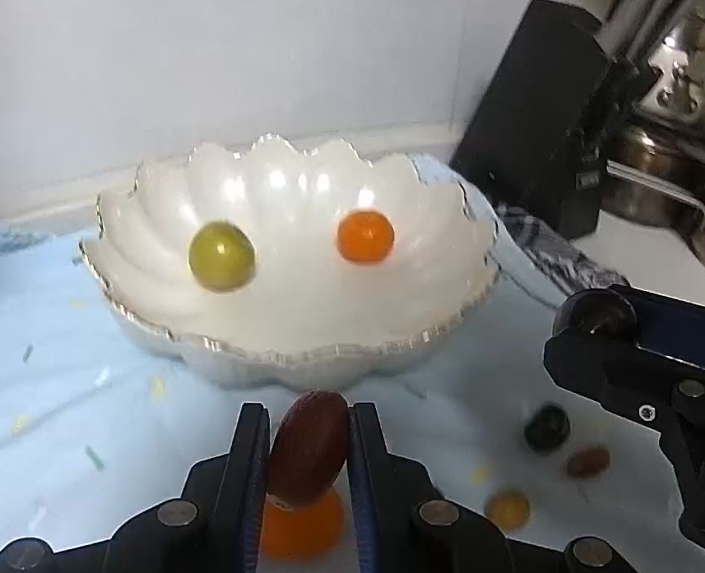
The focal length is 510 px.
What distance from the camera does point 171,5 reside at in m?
0.346

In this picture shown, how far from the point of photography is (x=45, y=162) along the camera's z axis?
362mm

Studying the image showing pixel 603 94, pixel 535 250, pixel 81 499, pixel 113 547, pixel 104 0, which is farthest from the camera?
pixel 535 250

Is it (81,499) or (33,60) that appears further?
(33,60)

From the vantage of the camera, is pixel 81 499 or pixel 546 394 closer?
pixel 81 499

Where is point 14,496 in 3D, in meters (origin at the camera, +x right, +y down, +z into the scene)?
(-0.178, 0.113, 0.209)

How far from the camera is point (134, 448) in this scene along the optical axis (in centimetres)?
24.9

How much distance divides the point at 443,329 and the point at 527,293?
177 millimetres

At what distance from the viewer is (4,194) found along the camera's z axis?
1.161 ft

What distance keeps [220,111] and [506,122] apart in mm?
280

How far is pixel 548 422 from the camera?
0.888ft

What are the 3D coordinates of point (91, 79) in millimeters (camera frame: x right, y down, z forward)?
(-208, -170, 346)

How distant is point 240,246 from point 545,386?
0.229m

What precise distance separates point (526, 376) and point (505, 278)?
0.117 meters

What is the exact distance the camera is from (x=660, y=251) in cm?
50.6

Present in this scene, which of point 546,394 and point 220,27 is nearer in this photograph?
point 546,394

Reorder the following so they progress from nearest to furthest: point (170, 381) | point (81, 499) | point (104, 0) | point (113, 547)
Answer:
1. point (113, 547)
2. point (81, 499)
3. point (170, 381)
4. point (104, 0)

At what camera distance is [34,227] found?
0.370m

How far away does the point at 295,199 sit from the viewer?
44.4cm

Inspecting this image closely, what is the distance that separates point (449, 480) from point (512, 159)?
1.127ft

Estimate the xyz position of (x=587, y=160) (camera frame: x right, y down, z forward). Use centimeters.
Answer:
(23.2, -12.2, 44.8)

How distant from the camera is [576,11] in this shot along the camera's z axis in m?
0.404

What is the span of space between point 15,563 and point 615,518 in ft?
0.932
